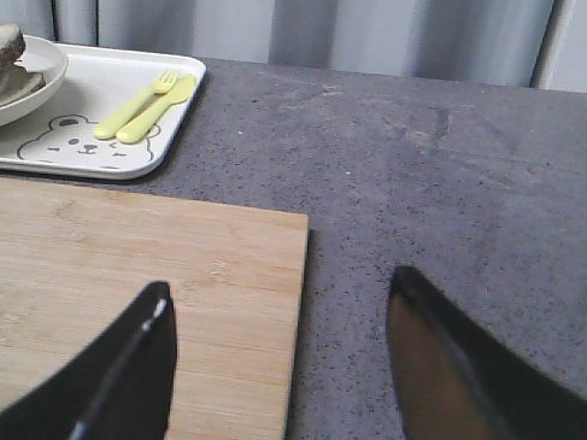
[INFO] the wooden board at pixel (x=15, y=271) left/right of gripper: Left
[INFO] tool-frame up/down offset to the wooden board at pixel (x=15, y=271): Down: 12.2 centimetres
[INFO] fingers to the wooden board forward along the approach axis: 21.6 centimetres
